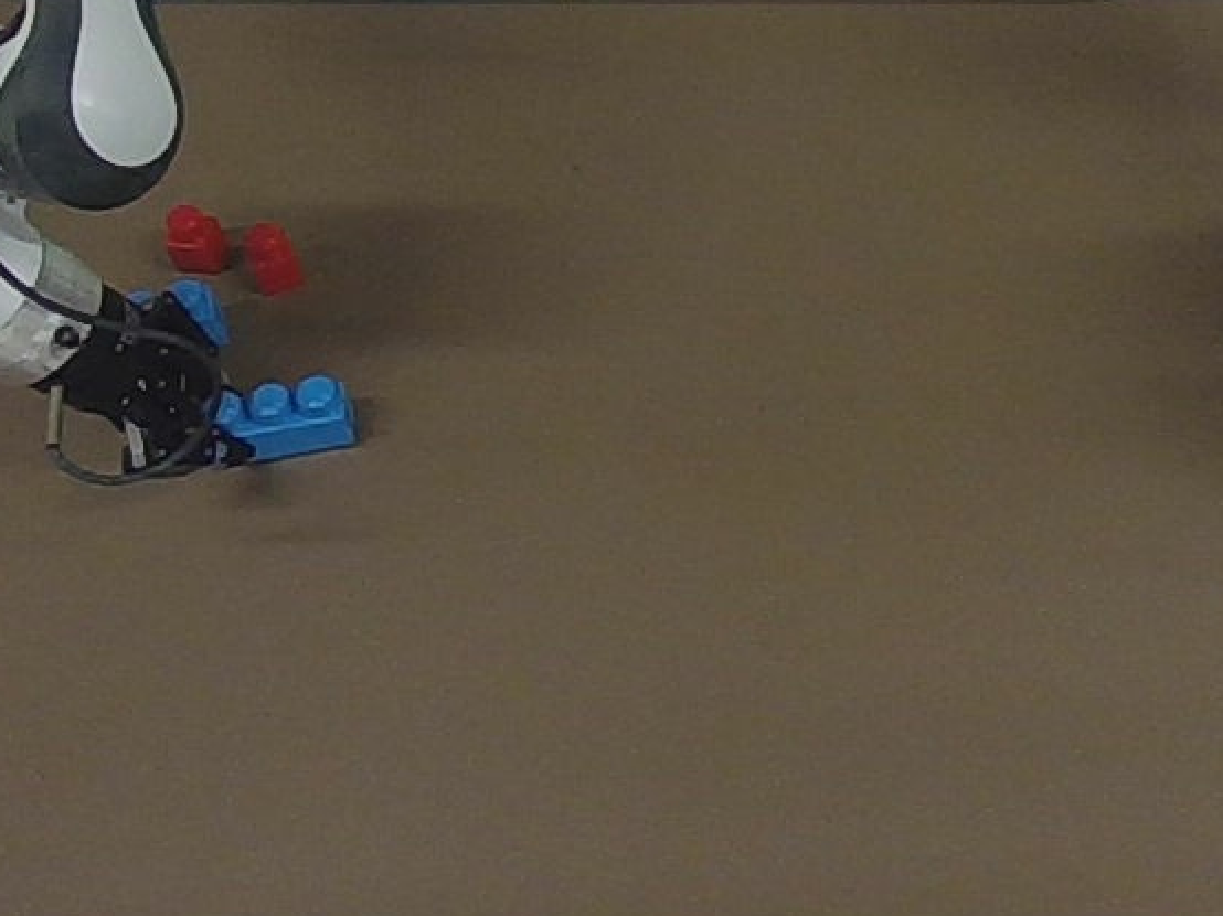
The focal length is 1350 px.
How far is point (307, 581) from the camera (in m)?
0.913
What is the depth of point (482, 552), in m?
0.928
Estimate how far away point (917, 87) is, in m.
1.184
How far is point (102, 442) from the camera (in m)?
0.970
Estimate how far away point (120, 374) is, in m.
0.828
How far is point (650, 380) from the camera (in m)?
1.010
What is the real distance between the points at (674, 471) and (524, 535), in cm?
11.3
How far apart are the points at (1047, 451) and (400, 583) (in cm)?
46.3
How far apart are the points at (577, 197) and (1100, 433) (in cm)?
45.1
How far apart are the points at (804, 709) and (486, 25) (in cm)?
66.6
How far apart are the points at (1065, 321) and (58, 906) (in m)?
0.771
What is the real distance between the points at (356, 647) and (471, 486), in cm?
13.2
